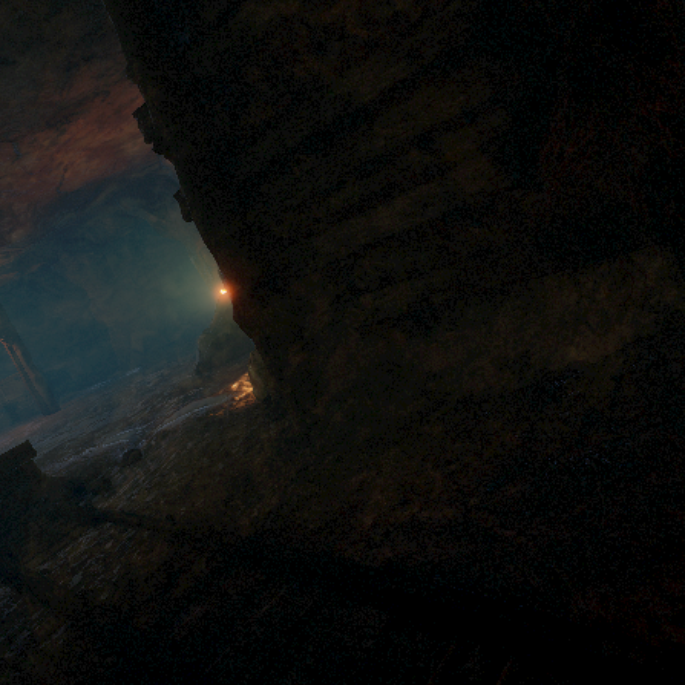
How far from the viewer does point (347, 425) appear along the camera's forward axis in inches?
147

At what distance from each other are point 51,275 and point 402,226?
19.5 m

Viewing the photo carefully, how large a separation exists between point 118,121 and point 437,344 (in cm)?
826

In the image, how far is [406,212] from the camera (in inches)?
130

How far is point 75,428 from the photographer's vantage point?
10283mm

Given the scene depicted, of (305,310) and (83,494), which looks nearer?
(305,310)

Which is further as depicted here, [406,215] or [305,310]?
[305,310]

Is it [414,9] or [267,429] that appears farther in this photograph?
[267,429]

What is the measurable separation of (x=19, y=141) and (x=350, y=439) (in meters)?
7.57

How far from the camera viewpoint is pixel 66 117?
7.63 metres

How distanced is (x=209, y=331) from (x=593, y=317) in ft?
29.0

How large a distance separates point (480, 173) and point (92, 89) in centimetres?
683

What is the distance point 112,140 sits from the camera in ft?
32.1

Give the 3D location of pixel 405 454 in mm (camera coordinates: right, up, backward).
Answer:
(414, -757, -3318)

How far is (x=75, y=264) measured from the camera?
17.5 metres

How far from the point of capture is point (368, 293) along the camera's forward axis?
3.62 meters

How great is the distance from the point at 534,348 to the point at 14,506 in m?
5.20

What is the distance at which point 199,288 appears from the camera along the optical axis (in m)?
22.4

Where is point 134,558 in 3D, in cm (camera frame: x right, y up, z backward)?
(-140, -147, -310)

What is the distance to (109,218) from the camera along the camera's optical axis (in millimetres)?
15314

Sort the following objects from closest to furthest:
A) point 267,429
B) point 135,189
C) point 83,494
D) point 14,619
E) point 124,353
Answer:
1. point 14,619
2. point 267,429
3. point 83,494
4. point 135,189
5. point 124,353

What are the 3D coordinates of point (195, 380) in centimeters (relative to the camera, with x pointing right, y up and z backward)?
(-277, -73, -894)

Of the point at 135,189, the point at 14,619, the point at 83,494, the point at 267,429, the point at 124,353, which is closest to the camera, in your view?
the point at 14,619
